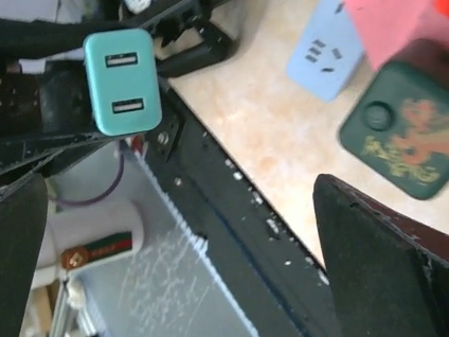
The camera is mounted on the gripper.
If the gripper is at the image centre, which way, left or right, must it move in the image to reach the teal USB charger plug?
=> left
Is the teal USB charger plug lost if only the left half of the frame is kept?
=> no
